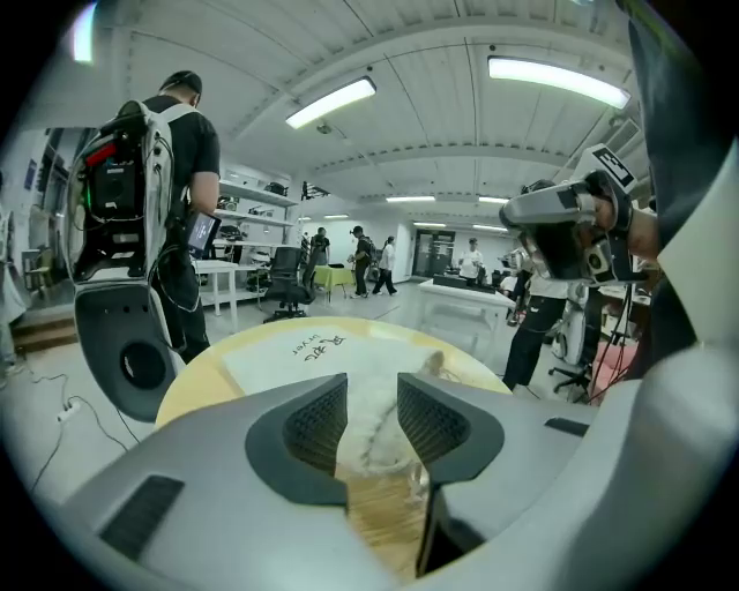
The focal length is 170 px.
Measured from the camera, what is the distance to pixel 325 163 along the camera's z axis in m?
3.303

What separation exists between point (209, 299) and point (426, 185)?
509.3cm

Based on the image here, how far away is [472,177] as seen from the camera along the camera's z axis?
3017mm

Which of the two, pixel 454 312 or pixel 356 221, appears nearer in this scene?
pixel 454 312

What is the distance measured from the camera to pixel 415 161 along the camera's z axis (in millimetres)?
2627

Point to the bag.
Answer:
[381, 441]

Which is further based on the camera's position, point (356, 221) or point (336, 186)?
point (356, 221)

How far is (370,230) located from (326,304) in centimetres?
339.8

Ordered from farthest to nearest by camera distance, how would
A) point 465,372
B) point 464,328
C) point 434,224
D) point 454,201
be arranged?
point 434,224 → point 454,201 → point 464,328 → point 465,372

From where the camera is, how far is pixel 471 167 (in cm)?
268.2

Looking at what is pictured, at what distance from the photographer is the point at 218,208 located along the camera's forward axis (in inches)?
75.65

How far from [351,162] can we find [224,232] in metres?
2.755

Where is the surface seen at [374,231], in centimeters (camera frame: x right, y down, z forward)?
(18.1, -198.2, 563.4)

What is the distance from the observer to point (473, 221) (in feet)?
16.289

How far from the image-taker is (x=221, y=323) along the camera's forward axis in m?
1.792

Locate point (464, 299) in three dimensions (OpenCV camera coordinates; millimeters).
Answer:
(592, 54, 1004)

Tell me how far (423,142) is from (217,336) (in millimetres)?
3943

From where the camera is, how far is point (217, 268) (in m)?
1.368
